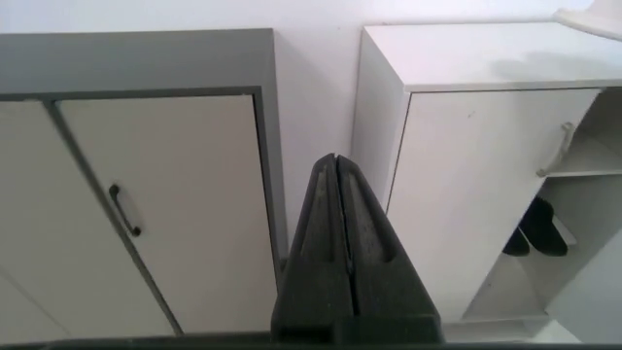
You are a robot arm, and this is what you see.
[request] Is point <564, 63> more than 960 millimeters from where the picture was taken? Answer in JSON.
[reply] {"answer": false}
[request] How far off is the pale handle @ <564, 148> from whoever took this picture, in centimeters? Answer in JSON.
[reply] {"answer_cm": 43.5}
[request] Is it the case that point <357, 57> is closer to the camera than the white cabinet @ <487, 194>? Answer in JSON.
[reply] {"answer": false}
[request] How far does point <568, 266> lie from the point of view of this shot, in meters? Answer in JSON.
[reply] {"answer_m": 0.716}
